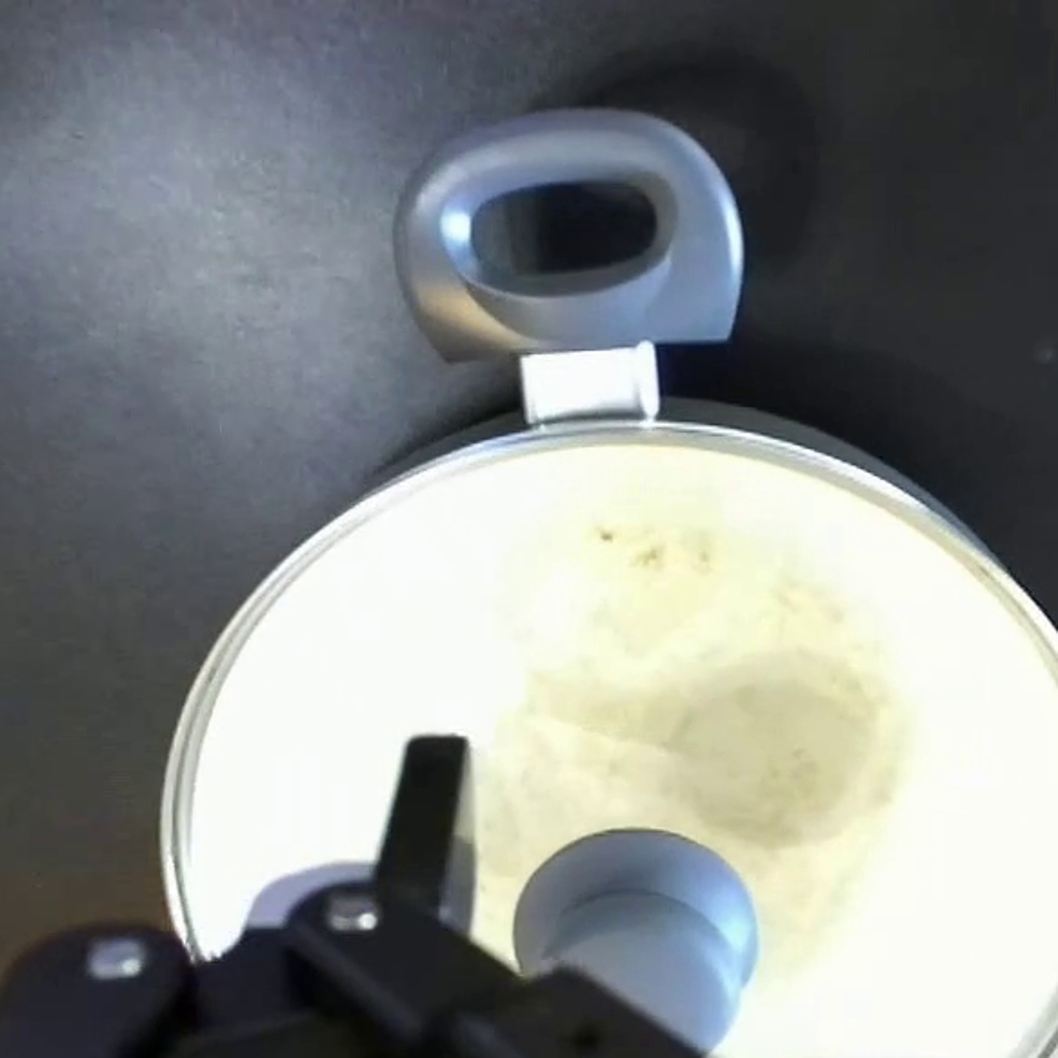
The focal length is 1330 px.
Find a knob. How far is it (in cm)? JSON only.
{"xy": [638, 929], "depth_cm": 32.9}
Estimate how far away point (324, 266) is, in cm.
39.3
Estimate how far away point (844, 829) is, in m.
0.451
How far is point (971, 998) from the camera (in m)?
0.432
